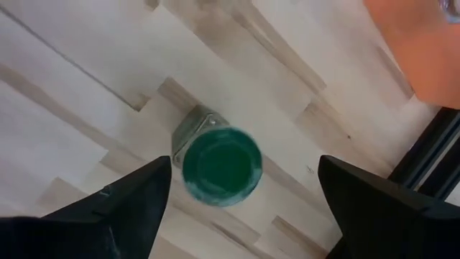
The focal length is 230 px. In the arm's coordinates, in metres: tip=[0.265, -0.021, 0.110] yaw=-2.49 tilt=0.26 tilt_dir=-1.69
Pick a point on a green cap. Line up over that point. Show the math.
Green cap: pixel (221, 165)
Going straight down, the gripper lands at: (243, 157)
Offset right in the image ≈ -0.012 m
Offset up in the image ≈ -0.004 m
Image right, in the arm's axes = (cos(yaw), sin(yaw)) = (cos(-2.49), sin(-2.49)) = (-0.795, -0.606)
Image up, in the arm's axes = (-sin(yaw), cos(yaw)) = (0.606, -0.795)
Move = offset right × image right + offset up × image up = -0.012 × (-0.795, -0.606) + (-0.004) × (0.606, -0.795) = (0.007, 0.010) m
Goal = tip + move = (0.265, -0.021) + (0.007, 0.010) = (0.272, -0.011) m
Length of the move = √(0.007² + 0.010²) = 0.012 m
Already lined up (within 0.02 m)? 0.012 < 0.02, so yes
